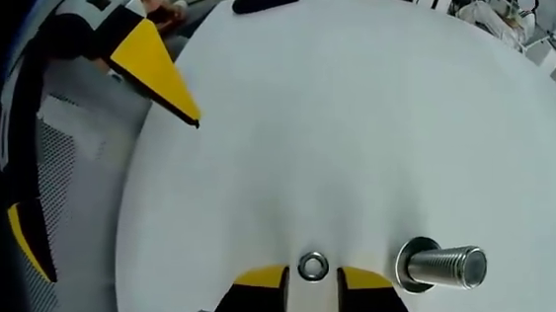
[request] How far would I have to move to get from the small washer near (313,267) to the large upright bolt near (445,267) in a straight line (centimetres)? Tell me briefly.
[reply] Straight line: 7.8 centimeters.
[request] Check whether the width of the small washer is under 3.9 centimeters.
[reply] Yes.
